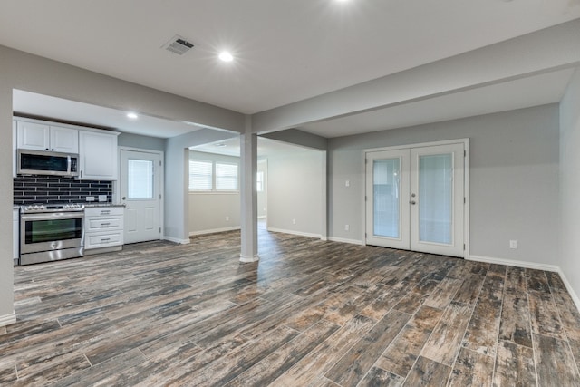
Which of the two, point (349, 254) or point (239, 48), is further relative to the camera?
point (349, 254)

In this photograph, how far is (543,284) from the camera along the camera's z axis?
3322 millimetres

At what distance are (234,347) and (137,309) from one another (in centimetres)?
127

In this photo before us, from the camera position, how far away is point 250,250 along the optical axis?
174 inches

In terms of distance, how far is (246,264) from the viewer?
4297 mm

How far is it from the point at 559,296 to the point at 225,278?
3.84 metres

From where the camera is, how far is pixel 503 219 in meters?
4.22

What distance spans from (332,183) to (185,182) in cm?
336

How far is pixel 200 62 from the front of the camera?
104 inches

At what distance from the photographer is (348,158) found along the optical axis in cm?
606

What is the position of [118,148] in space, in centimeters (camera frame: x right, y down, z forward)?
(-368, -97, 576)

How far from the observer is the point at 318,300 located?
286 centimetres

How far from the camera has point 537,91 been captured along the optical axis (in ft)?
11.0

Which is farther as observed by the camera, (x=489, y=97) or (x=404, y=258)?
(x=404, y=258)

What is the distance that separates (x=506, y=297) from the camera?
292cm

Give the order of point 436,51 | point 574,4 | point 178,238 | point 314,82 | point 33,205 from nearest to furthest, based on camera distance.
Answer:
point 574,4, point 436,51, point 314,82, point 33,205, point 178,238

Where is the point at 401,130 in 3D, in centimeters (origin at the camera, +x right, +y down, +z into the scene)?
(218, -122, 525)

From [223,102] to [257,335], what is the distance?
3.00 metres

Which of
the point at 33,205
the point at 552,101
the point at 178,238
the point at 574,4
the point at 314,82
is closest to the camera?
the point at 574,4

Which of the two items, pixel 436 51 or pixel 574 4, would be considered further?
pixel 436 51

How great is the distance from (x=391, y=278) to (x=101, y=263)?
4.48 m

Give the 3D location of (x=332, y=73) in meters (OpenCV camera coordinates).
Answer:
(0.45, -1.28, 2.87)

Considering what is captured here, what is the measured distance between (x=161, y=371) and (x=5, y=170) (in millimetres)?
2201
